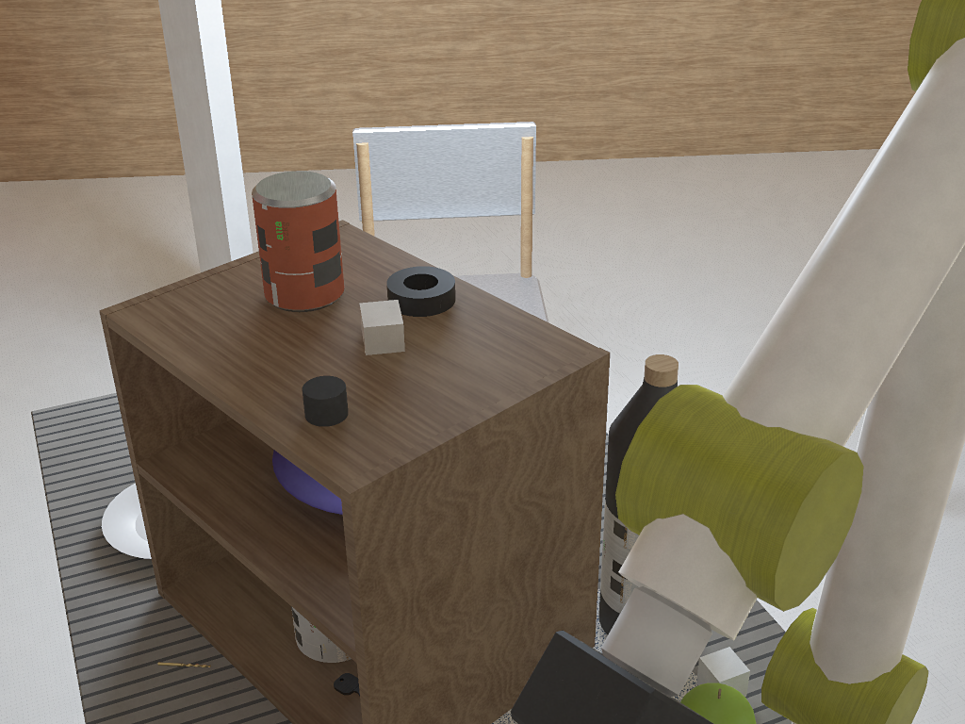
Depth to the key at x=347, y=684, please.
around 112.7 centimetres
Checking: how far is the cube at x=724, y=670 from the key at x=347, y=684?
around 35.8 centimetres
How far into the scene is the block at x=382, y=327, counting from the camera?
around 99.4 centimetres
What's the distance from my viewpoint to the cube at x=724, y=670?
around 111.1 centimetres
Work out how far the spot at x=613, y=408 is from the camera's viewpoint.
around 322.5 centimetres
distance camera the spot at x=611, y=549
around 114.2 centimetres
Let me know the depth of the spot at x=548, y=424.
around 98.2 centimetres
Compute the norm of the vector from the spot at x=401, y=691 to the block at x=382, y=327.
around 30.5 centimetres
